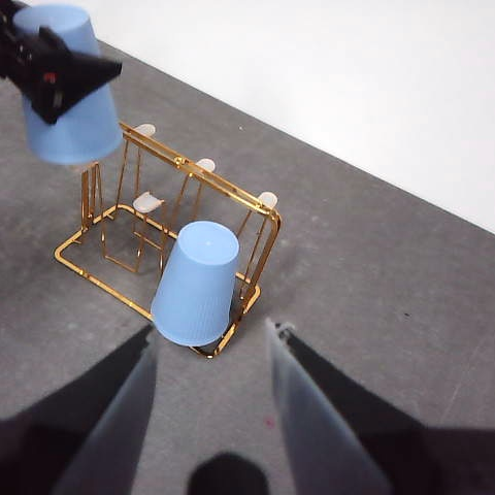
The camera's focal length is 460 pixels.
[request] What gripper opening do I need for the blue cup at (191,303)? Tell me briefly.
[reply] 7 centimetres wide.
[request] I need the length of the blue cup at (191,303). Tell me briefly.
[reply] It's about 12 centimetres long.
